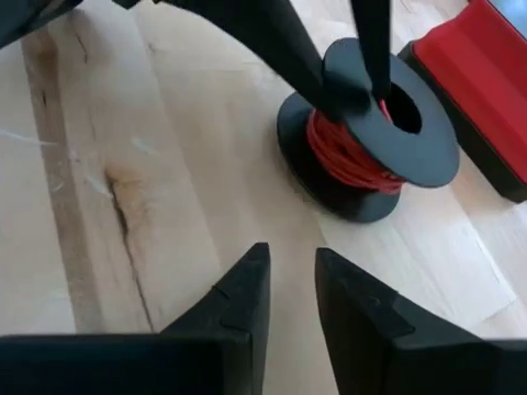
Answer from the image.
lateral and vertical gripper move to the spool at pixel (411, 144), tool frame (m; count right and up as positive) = [+0.044, +0.029]
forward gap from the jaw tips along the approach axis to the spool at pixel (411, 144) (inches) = 1.3
